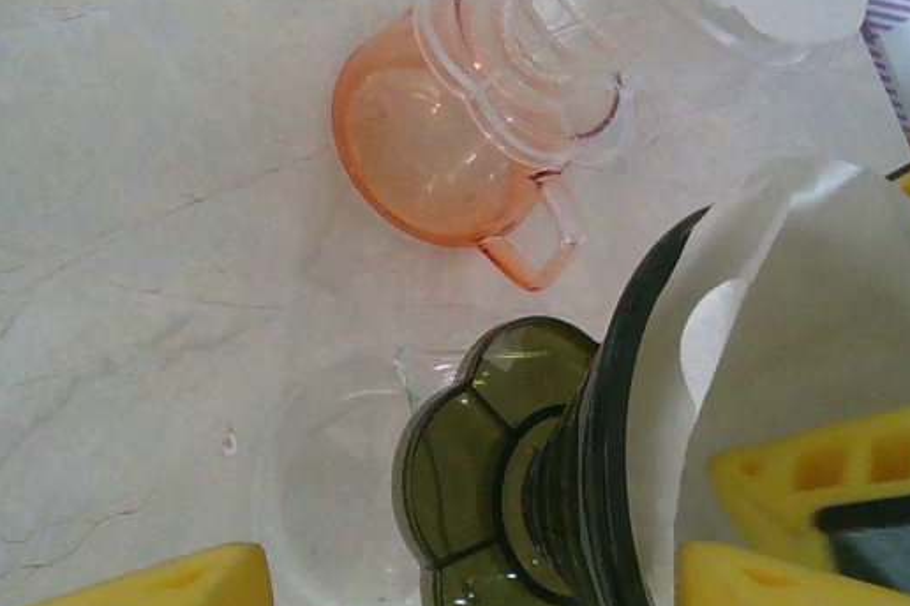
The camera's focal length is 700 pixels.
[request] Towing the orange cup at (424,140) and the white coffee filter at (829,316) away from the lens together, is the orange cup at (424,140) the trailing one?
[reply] no
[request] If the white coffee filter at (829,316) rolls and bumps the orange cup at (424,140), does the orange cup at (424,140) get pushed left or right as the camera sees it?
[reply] left
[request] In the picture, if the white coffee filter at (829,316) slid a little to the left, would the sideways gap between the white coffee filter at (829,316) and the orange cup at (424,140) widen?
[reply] no
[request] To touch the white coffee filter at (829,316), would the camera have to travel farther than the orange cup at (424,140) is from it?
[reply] no
